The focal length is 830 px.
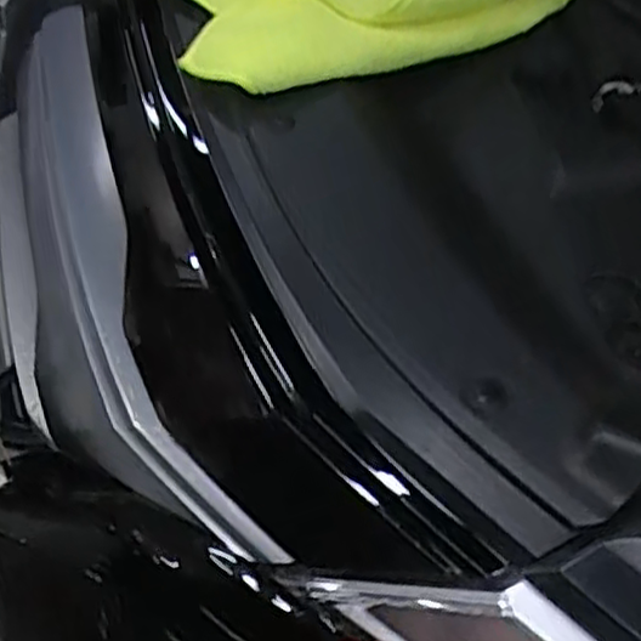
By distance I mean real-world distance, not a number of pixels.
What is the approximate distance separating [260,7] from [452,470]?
1.023 ft

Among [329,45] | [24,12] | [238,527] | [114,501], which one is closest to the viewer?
[238,527]

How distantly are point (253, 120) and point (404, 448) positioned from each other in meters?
0.22

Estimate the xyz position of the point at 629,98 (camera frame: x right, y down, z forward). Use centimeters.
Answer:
(19.4, -14.0, 53.1)

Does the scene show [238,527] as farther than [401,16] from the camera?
No

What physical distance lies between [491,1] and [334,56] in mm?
114

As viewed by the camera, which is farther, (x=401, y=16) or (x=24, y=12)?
(x=24, y=12)

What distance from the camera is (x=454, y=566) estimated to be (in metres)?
0.33

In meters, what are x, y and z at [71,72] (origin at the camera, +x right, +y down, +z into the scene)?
(-0.227, -0.226, 0.731)

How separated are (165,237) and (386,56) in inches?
28.12

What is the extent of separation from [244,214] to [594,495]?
263mm

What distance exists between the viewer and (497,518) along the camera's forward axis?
33.3cm

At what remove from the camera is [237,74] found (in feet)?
1.49

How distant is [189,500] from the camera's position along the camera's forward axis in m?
0.41

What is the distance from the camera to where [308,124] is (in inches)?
18.49

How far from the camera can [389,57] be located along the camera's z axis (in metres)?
0.51

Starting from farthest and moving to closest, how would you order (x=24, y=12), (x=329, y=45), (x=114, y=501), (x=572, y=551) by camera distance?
(x=24, y=12)
(x=329, y=45)
(x=114, y=501)
(x=572, y=551)

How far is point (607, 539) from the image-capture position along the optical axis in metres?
0.32

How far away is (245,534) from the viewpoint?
0.39 metres

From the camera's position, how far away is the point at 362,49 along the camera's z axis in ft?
1.63

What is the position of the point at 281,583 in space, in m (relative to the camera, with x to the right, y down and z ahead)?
(-0.018, 0.118, 0.382)

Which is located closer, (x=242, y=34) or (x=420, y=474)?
(x=420, y=474)

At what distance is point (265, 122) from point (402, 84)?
0.10 m
